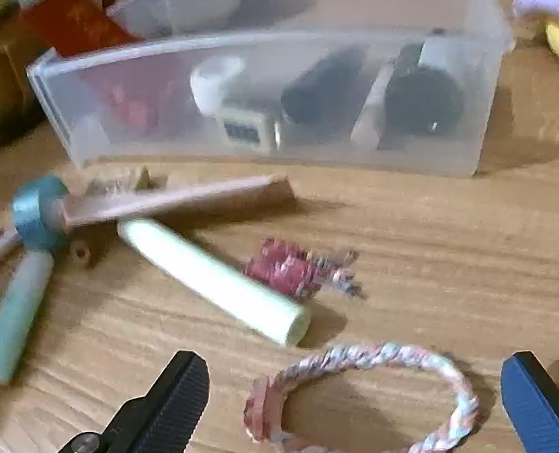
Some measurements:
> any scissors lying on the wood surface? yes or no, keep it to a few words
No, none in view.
> How far into the scene is the teal tape roll located at 41,212, counting from the camera?
about 0.187 meters
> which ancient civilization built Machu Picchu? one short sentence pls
Machu Picchu was built by the Inca.
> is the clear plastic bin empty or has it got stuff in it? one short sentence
The bin has several items in it.
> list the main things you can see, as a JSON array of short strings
["translucent plastic bin", "pale green stick", "braided loop", "small dark pink item", "teal ring-shaped item", "flat pinkish-brown strip", "green stick-like item at left edge", "black gripper fingers"]
